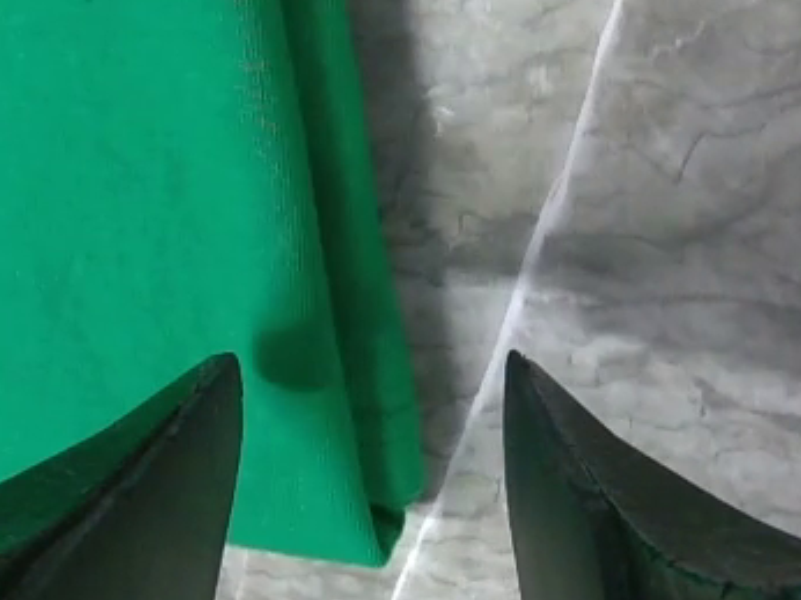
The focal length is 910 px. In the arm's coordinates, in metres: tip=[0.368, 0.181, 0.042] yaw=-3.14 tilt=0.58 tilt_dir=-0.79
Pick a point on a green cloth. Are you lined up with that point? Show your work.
Green cloth: at (3, 137)
Where the gripper would land: (435, 303)
Error right in the picture ~ -0.086 m
Error up in the picture ~ 0.026 m
Picture right, in the arm's axes = (cos(yaw), sin(yaw)) = (cos(-3.14), sin(-3.14)) = (-1.000, -0.002)
Picture up, in the arm's axes = (-sin(yaw), cos(yaw)) = (0.002, -1.000)
Move = error right * picture right + error up * picture up = -0.086 * (-1.000, -0.002) + 0.026 * (0.002, -1.000) = (0.086, -0.026) m
Target = tip + move = (0.368, 0.181) + (0.086, -0.026) = (0.454, 0.155) m
Distance to move = sqrt(0.086**2 + (-0.026)**2) = 0.090 m
Lined up (within 0.02 m)? 0.090 >= 0.02, so no
